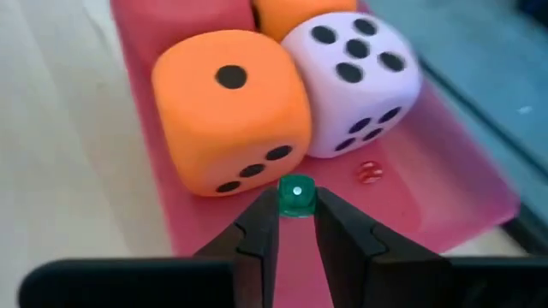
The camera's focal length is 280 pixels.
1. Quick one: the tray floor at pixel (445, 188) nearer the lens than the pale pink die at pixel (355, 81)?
No.
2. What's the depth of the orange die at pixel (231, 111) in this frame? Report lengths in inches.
5.5 inches.
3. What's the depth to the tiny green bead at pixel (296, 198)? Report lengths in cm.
10.0 centimetres.
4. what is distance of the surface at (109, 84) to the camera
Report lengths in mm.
233 millimetres.
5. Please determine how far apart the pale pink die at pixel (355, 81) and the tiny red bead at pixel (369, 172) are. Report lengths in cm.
8.8 centimetres.
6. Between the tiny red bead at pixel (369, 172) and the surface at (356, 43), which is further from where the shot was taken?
The tiny red bead at pixel (369, 172).
